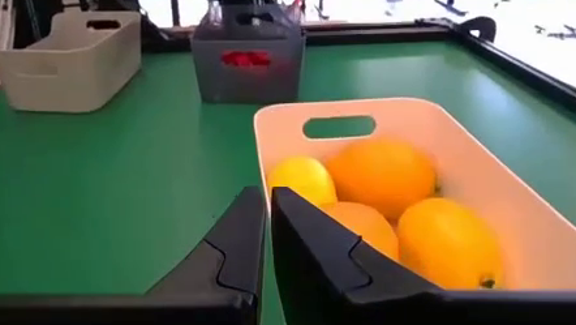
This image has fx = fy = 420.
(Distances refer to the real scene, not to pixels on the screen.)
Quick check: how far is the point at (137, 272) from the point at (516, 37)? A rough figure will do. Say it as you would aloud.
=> three hundred seventy-six centimetres
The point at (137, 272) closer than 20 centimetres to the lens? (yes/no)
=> no
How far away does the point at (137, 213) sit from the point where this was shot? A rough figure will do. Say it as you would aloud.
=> thirty-three centimetres
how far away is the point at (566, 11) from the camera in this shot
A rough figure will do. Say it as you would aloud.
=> three hundred fifty-six centimetres
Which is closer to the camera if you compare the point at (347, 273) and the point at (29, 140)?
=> the point at (347, 273)
